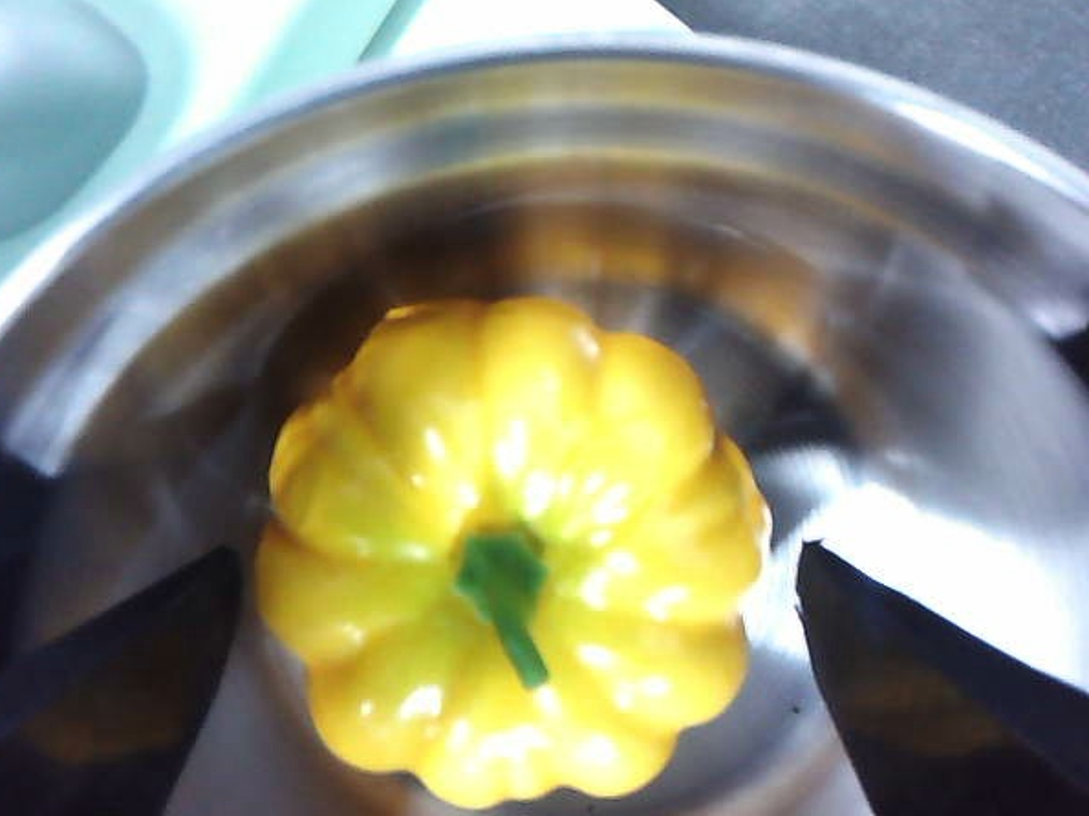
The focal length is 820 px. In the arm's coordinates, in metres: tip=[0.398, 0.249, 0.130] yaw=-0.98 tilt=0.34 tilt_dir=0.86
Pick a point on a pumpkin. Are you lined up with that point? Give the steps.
Pumpkin: at (511, 670)
Going straight down, the gripper lands at: (524, 572)
Gap right in the picture: about -0.001 m
Gap up in the picture: about -0.012 m
Picture right, in the arm's axes = (cos(yaw), sin(yaw)) = (cos(-0.98), sin(-0.98)) = (0.557, -0.830)
Picture up, in the arm's axes = (-sin(yaw), cos(yaw)) = (0.830, 0.557)
Move = gap right * picture right + gap up * picture up = -0.001 * (0.557, -0.830) + (-0.012) * (0.830, 0.557) = (-0.011, -0.006) m
New position = tip + move = (0.398, 0.249) + (-0.011, -0.006) = (0.387, 0.243) m
Length of the move = sqrt((-0.011)^2 + (-0.006)^2) = 0.013 m
Lined up (within 0.02 m)? 0.013 < 0.02, so yes
